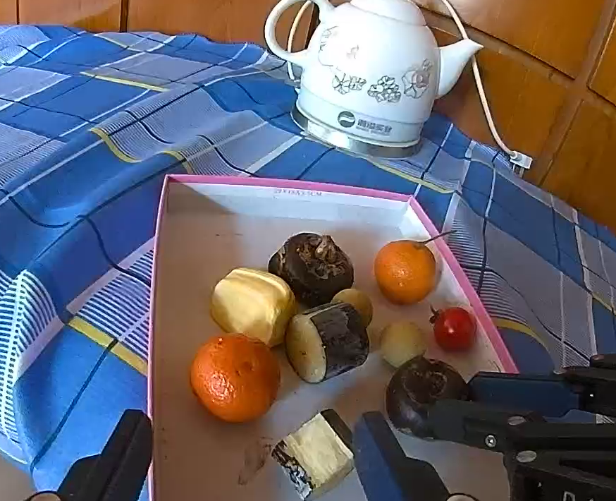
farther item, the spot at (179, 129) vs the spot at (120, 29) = spot at (120, 29)
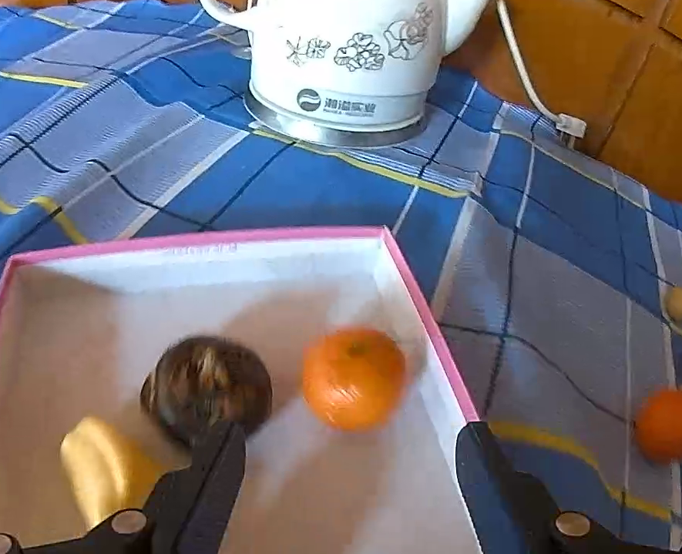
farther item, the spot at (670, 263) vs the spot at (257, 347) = spot at (670, 263)
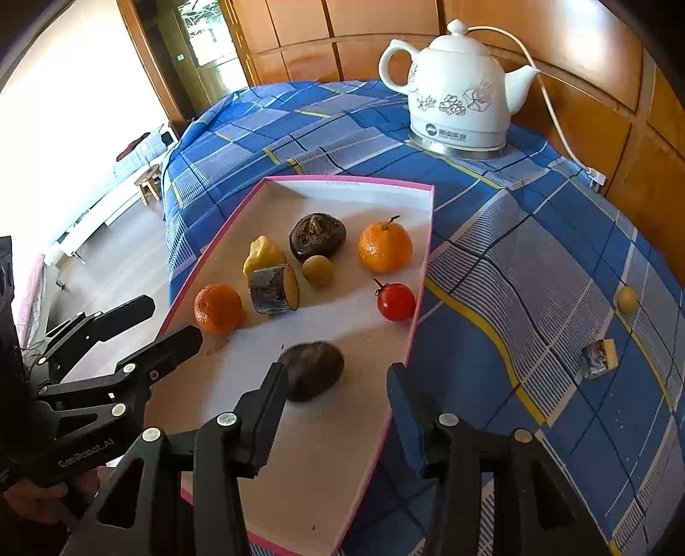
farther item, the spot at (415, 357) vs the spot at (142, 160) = spot at (142, 160)
